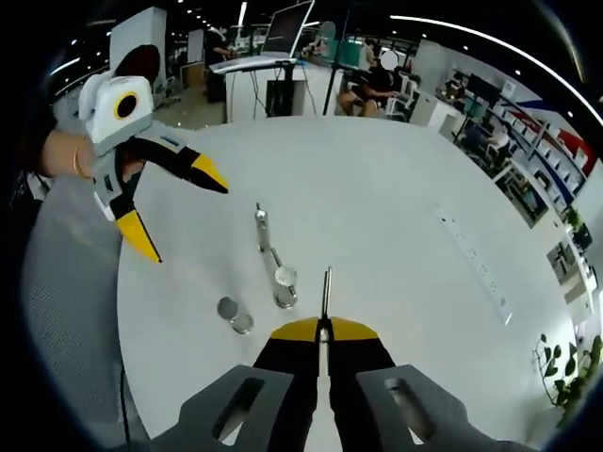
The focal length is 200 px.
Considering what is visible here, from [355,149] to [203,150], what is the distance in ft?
1.202

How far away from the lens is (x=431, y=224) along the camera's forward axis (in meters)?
0.335

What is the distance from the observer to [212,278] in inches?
8.56

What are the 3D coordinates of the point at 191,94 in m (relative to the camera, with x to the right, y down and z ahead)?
(-2.616, -2.893, 2.931)

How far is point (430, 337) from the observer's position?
0.669 feet

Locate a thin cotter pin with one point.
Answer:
(326,293)

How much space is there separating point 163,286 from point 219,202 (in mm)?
157

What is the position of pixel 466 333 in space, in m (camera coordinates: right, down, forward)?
(0.232, 0.159, 0.206)

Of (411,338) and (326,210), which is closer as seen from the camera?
(411,338)

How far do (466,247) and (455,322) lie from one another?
17.2 cm

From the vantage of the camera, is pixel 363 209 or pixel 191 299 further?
pixel 363 209

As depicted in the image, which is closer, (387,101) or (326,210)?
(326,210)

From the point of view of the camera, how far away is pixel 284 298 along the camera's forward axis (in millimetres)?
193

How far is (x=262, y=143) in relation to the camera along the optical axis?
41.9 cm

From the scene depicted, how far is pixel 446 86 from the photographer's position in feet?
8.918

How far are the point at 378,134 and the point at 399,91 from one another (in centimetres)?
205.8

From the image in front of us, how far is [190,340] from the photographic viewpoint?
16.6cm

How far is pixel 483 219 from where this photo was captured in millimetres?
391
